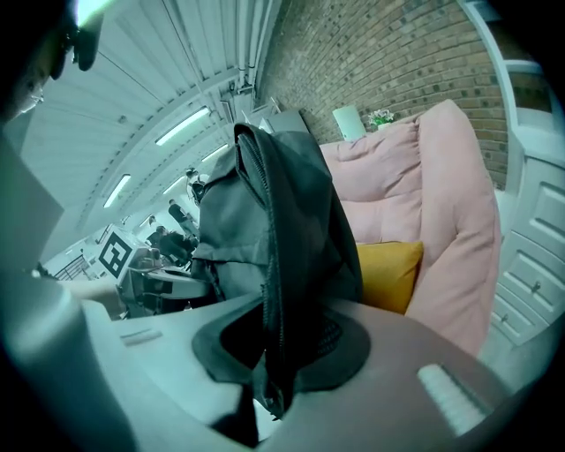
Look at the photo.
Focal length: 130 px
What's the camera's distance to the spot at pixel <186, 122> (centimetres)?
181.1

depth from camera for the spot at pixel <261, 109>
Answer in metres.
1.949

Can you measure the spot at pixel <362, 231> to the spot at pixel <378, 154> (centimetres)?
24.1

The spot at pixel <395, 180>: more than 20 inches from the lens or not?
no

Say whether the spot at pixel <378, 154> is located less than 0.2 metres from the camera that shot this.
no

